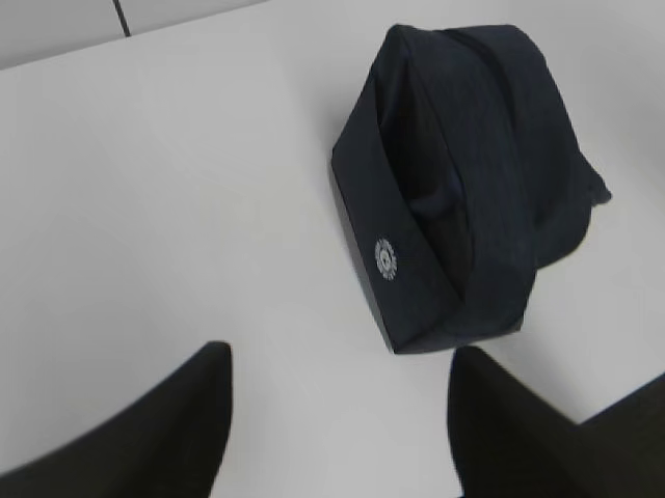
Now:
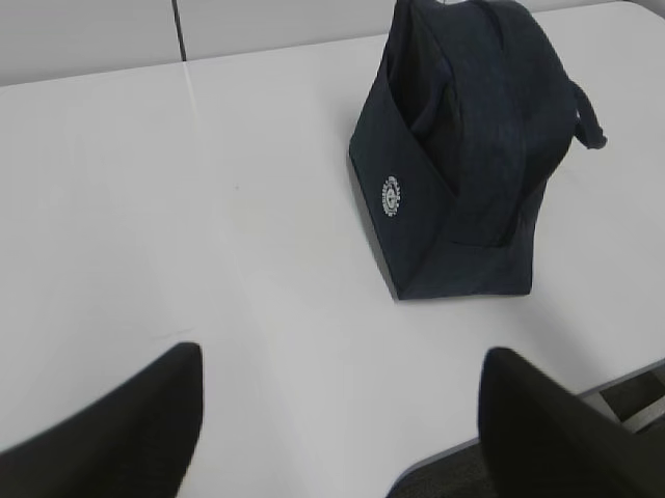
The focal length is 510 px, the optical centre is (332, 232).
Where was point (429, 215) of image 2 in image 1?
[431, 303]
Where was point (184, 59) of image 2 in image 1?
[127, 34]
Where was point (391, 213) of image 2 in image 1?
[386, 275]
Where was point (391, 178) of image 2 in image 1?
[385, 242]
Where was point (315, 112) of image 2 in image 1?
[289, 108]
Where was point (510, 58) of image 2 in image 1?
[522, 156]
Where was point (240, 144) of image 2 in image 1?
[212, 162]
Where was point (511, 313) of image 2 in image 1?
[503, 358]
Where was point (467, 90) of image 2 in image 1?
[477, 212]
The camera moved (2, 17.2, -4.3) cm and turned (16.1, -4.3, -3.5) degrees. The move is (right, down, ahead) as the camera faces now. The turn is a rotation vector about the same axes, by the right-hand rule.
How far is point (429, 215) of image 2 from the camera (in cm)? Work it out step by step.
Same point in image 1: (431, 303)
Lens distortion: small
Corrected for the turn = (431, 303) rotated by (-16.1, 4.3, 3.5) degrees = (472, 470)
Shift in y = 470 - 215 = 255 px
Pixels from centre = 470 - 232 = 238 px
Depth = (focal length × move down - pixels from centre × move ahead) / shift = (510 × 17.2 - 238 × (-4.3)) / 255 = (8772 - (-1023.4)) / 255 = 9795.4 / 255 = 38.4 cm
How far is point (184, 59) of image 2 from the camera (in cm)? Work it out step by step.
Same point in image 1: (127, 34)
Lens distortion: small
Corrected for the turn = (127, 34) rotated by (-16.1, 4.3, 3.5) degrees = (189, 179)
Shift in y = 179 - 59 = 120 px
Pixels from centre = 179 - 232 = -53 px
Depth = (focal length × move down - pixels from centre × move ahead) / shift = (510 × 17.2 - (-53) × (-4.3)) / 120 = (8772 - 227.9) / 120 = 8544.1 / 120 = 71.2 cm
